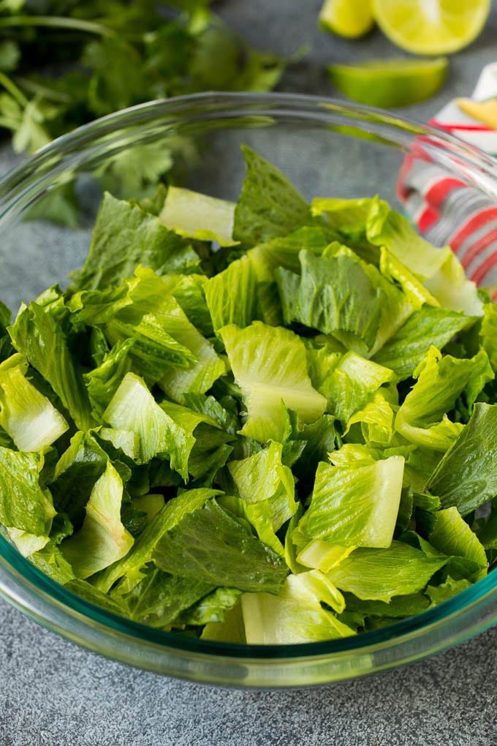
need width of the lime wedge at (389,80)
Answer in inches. 1.0 in.
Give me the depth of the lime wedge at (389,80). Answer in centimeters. 65.3 cm.
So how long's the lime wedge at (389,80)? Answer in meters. 0.061 m.
